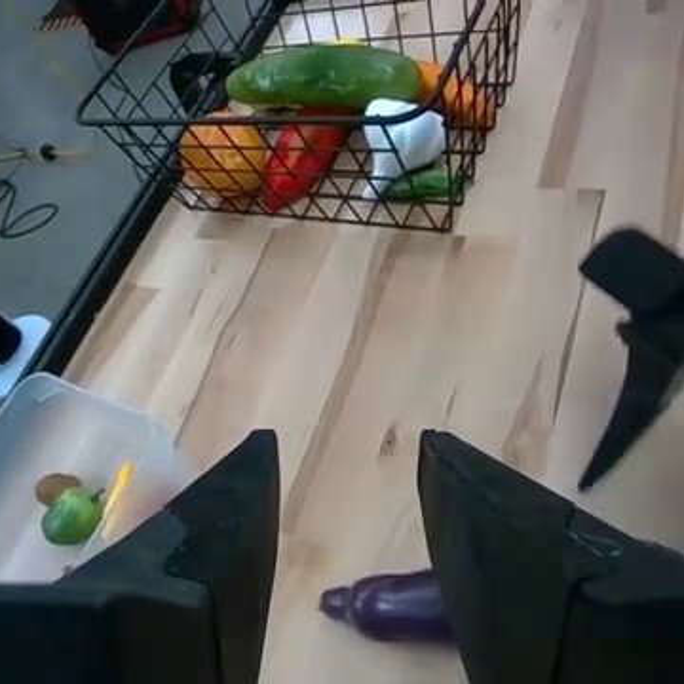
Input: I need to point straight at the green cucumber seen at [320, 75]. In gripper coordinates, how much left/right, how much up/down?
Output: 0.008 metres to the right, 0.091 metres up.
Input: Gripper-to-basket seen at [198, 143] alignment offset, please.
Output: 0.087 metres to the left, 0.041 metres up.
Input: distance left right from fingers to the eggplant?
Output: 0.035 metres to the right.
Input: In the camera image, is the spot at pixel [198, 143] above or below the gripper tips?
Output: Above.
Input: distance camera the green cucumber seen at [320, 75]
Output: 0.460 metres.
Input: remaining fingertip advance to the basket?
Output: 0.415 metres.
